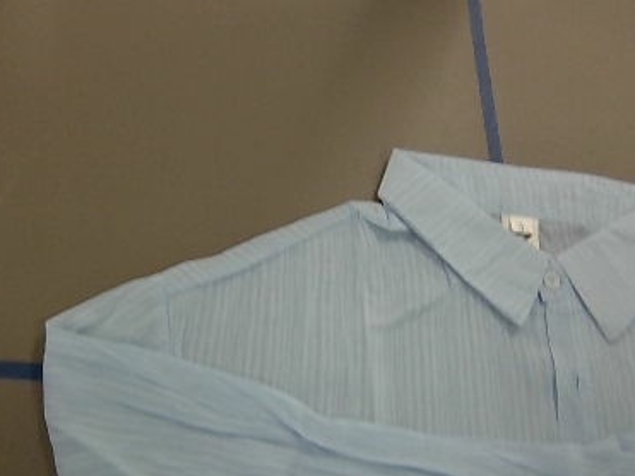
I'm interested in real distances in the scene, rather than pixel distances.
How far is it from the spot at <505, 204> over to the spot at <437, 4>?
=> 190 millimeters
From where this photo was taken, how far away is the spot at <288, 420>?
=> 448 millimeters
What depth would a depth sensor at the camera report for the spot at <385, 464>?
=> 441 millimeters
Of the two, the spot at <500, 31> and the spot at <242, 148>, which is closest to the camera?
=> the spot at <242, 148>
